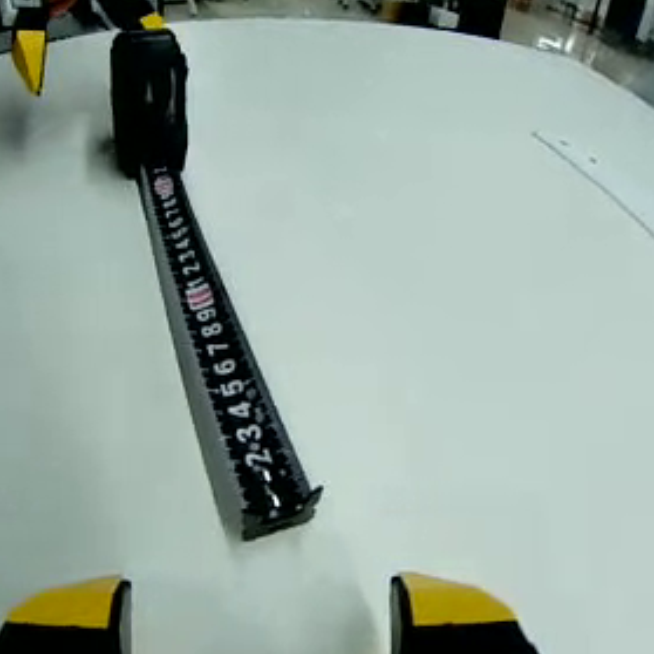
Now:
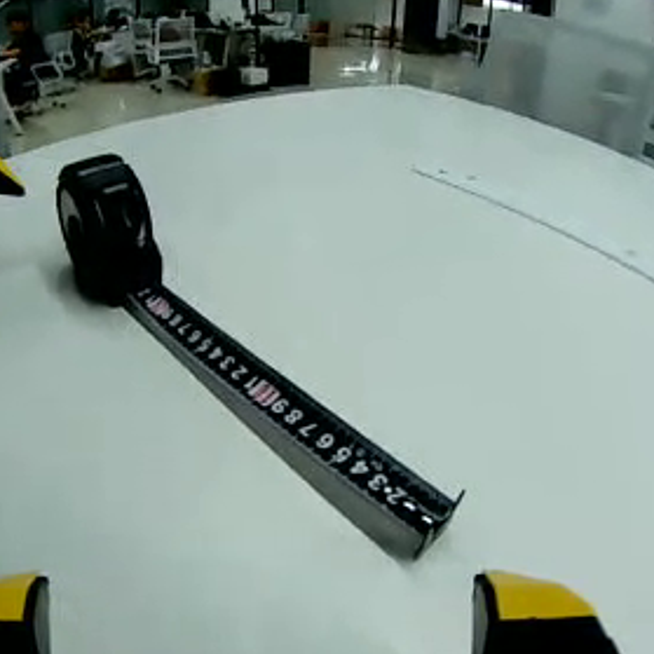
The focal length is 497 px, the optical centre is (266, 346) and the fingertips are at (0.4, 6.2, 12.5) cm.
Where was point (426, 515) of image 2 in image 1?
[276, 495]
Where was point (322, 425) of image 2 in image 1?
[231, 348]
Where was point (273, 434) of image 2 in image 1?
[182, 341]
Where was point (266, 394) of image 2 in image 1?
[200, 299]
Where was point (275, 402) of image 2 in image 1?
[204, 309]
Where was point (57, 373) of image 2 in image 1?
[44, 226]
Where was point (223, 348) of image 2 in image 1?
[192, 240]
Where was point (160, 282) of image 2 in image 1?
[180, 163]
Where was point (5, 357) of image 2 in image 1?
[14, 199]
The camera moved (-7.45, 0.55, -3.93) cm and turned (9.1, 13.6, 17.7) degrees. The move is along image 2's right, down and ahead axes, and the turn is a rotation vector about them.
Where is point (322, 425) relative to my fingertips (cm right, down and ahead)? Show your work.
In image 1: (231, 348)
Lens distortion: small
Corrected for the turn = (231, 348) rotated by (-9.1, -13.6, -17.7) degrees = (123, 459)
Shift in x = 123 - 322 = -199 px
Pixels from centre = 123 - 266 = -143 px
Depth = (focal length * move right - pixels from centre * move ahead) / shift = (497 * (-7.45) - (-143) * (-3.93)) / (-199) = (-3702.65 - 561.99) / (-199) = -4264.64 / (-199) = 21.4 cm
Right of the camera = (x - centre x) * depth / focal length = (322 - 266) * 21.4 / 497 = 2.4 cm
Down from the camera = (y - centre y) * depth / focal length = (425 - 346) * 21.4 / 497 = 3.4 cm
Offset = (right, down, depth) - fingertips = (2.4, 3.4, 21.4) - (0.4, 6.2, 12.5) = (2.0, -2.8, 8.9) cm
Between the fingers? no
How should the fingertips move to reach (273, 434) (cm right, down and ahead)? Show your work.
In image 1: (182, 341)
Lens distortion: small
Corrected for the turn = (182, 341) rotated by (-9.1, -13.6, -17.7) degrees = (68, 470)
Shift in x = 68 - 273 = -205 px
Pixels from centre = 68 - 266 = -198 px
Depth = (focal length * move right - pixels from centre * move ahead) / shift = (497 * (-7.45) - (-198) * (-3.93)) / (-205) = (-3702.65 - 778.14) / (-205) = -4480.79 / (-205) = 21.9 cm
Right of the camera = (x - centre x) * depth / focal length = (273 - 266) * 21.9 / 497 = 0.3 cm
Down from the camera = (y - centre y) * depth / focal length = (434 - 346) * 21.9 / 497 = 3.9 cm
Offset = (right, down, depth) - fingertips = (0.3, 3.9, 21.9) - (0.4, 6.2, 12.5) = (-0.1, -2.3, 9.4) cm
Between the fingers? no
